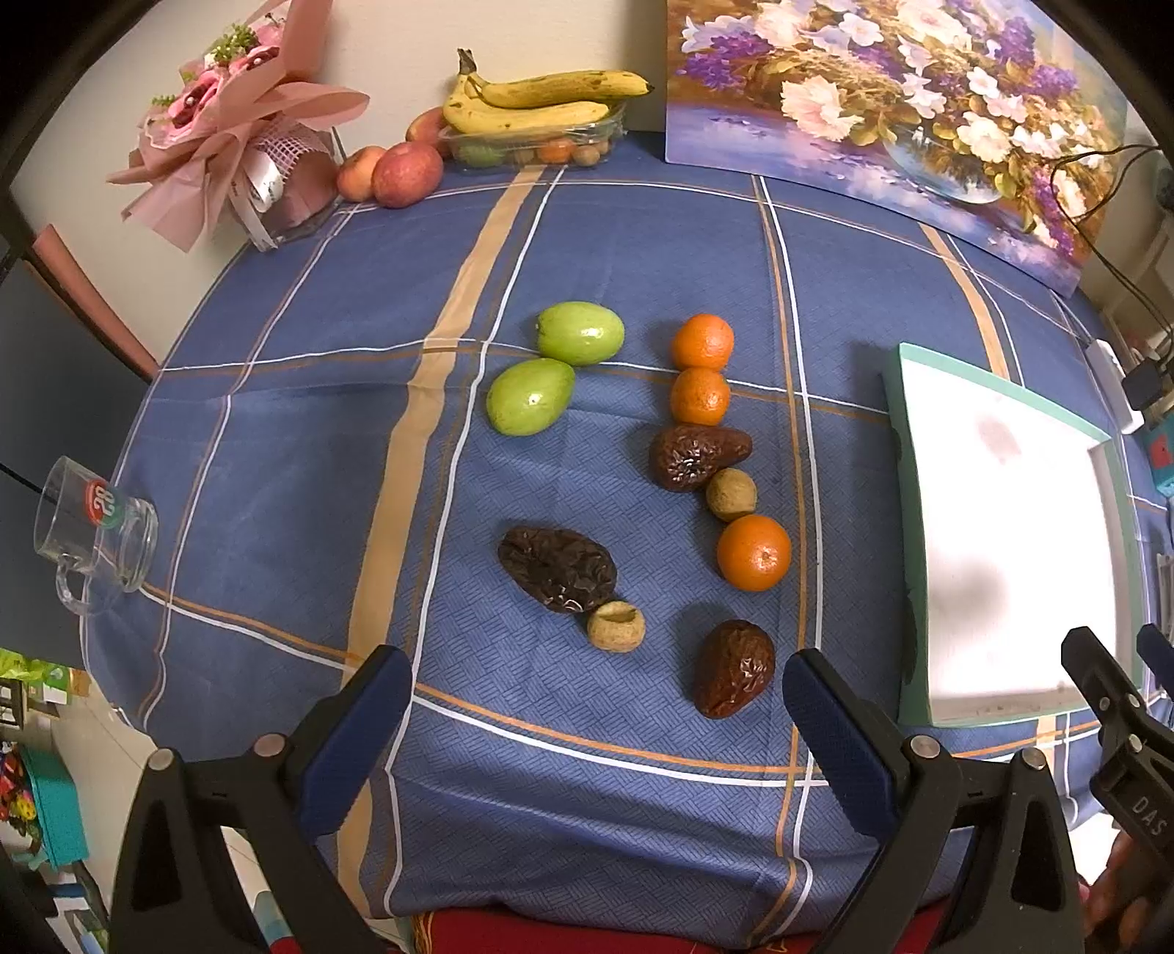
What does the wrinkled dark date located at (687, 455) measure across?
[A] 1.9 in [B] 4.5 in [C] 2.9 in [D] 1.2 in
D
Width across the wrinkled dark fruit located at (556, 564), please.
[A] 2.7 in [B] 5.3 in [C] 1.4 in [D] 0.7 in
C
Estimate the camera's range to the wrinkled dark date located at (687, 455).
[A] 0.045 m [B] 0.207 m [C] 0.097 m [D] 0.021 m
B
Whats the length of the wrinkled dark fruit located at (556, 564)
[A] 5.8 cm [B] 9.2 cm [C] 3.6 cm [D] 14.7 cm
A
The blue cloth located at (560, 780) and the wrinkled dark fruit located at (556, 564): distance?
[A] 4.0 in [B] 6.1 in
A
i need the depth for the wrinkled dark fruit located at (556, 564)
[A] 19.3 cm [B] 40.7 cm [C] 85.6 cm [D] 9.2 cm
A
